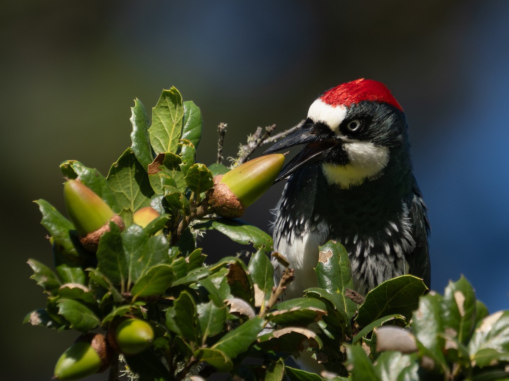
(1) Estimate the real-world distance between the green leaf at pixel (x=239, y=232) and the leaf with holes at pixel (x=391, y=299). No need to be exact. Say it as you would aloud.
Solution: Two inches.
